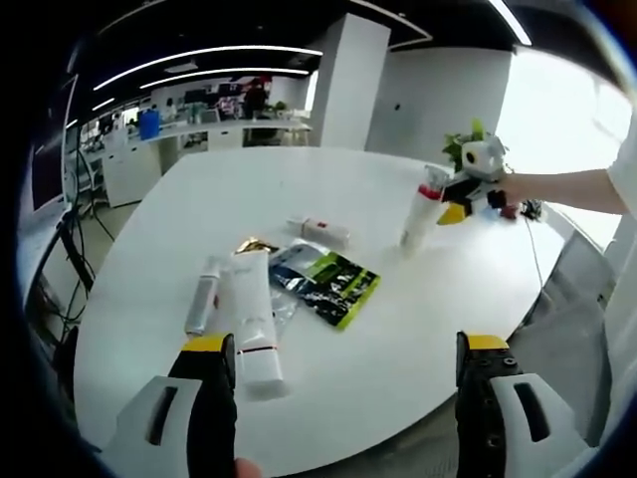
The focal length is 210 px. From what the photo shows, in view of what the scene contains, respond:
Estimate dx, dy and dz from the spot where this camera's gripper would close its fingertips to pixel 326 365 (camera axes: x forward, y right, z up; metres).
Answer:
(0.071, -0.010, -0.076)

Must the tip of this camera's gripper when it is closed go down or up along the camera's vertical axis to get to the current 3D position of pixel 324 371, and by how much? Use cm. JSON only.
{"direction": "down", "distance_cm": 8.0}

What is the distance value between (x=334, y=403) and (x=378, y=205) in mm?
474

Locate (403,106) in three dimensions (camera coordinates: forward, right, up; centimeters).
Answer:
(259.4, 97.9, 212.2)

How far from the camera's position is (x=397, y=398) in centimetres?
17.1

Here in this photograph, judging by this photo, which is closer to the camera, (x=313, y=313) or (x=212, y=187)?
(x=313, y=313)

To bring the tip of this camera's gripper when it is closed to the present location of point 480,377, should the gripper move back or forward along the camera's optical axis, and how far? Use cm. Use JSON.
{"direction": "back", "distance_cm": 6.6}

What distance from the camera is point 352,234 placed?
409mm

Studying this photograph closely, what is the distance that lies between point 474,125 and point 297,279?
113.6 centimetres

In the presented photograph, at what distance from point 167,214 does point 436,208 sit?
559mm

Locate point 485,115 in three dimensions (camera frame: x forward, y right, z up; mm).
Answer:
(1640, 1684, 1504)

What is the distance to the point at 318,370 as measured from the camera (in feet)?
0.62

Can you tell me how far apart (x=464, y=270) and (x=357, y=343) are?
0.930ft

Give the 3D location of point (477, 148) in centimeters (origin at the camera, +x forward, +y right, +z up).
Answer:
(27.7, 23.7, 16.6)

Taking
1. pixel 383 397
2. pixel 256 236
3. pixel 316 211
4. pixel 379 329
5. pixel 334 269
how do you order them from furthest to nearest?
pixel 316 211 > pixel 256 236 > pixel 334 269 > pixel 379 329 > pixel 383 397

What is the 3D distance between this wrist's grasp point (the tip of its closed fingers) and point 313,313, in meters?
0.13

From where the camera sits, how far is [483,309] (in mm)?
290

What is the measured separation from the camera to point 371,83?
2.20 metres

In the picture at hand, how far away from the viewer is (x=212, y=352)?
0.253ft

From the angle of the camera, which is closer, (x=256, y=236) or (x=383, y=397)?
(x=383, y=397)

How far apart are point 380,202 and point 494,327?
1.374 ft

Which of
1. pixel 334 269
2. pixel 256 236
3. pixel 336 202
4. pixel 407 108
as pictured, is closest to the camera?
pixel 334 269

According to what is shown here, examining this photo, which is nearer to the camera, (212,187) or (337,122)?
(212,187)

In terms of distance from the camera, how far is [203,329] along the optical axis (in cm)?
17.5

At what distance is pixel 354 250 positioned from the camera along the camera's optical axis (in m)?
0.37

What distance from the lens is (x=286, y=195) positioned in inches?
19.84

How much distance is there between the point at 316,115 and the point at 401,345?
118.97 inches
